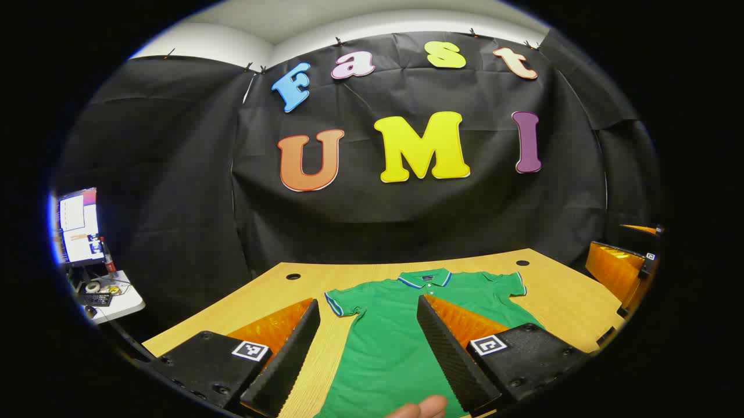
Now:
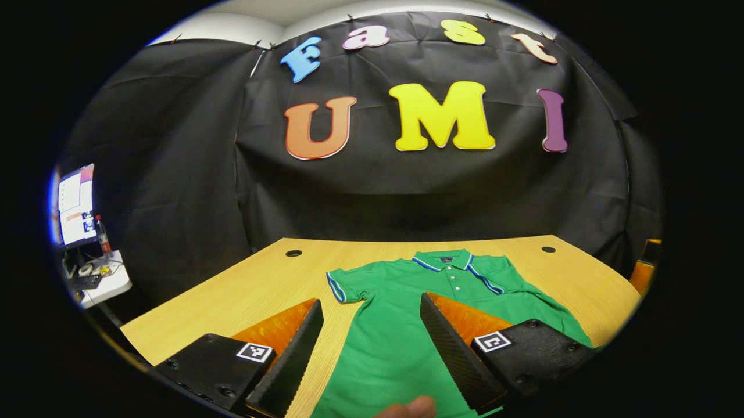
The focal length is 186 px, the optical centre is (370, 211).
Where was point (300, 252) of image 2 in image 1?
[298, 275]
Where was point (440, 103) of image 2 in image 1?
[420, 136]
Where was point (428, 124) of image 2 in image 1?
[409, 157]
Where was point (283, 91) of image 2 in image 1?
[275, 120]
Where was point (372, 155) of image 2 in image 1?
[359, 187]
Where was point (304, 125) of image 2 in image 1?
[296, 157]
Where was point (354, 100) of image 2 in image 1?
[342, 133]
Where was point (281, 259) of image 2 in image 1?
[282, 282]
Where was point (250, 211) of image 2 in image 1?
[249, 237]
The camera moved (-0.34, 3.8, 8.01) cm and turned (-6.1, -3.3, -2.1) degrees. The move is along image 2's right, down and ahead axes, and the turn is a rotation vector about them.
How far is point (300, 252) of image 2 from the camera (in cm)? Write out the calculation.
In image 1: (298, 275)
Lens distortion: too large to triangulate
Estimated depth ≈ 56.6 cm
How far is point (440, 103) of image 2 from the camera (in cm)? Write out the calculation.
In image 1: (420, 136)
Lens distortion: too large to triangulate
Estimated depth ≈ 49.4 cm
